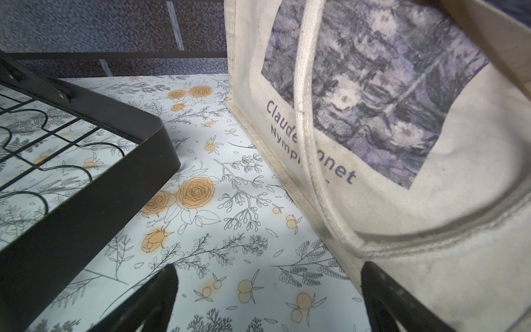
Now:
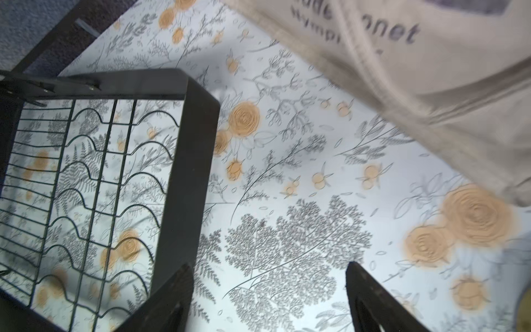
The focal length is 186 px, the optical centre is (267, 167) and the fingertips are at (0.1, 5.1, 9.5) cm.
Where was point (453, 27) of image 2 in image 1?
[378, 184]
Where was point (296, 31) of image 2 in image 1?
[270, 144]
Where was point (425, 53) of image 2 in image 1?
[359, 195]
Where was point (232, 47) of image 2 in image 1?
[217, 134]
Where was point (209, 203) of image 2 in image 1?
[93, 272]
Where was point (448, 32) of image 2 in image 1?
[375, 186]
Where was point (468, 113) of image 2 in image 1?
[391, 258]
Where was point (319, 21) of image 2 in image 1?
[288, 141]
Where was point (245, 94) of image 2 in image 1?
[209, 171]
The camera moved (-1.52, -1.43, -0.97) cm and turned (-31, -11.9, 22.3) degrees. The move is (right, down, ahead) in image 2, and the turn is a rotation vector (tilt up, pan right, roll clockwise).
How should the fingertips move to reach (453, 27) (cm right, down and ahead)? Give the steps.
In image 1: (378, 184)
Lens distortion: small, but non-square pixels can throw off triangulation
Depth ≈ 10.5 cm
Right of the camera ≈ 10.5 cm
Down from the camera ≈ -7.4 cm
Offset = (right, down, depth) − fingertips = (10.5, -7.4, 10.5) − (0.1, 5.1, 9.5) = (10.4, -12.5, 1.0) cm
Is that point where the fingertips would close? no
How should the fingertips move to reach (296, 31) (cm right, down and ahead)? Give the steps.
In image 1: (270, 144)
Lens distortion: small, but non-square pixels can throw off triangulation
Depth ≈ 17.8 cm
Right of the camera ≈ 2.7 cm
Down from the camera ≈ -12.1 cm
Offset = (right, down, depth) − fingertips = (2.7, -12.1, 17.8) − (0.1, 5.1, 9.5) = (2.6, -17.2, 8.3) cm
Is that point where the fingertips would close? no
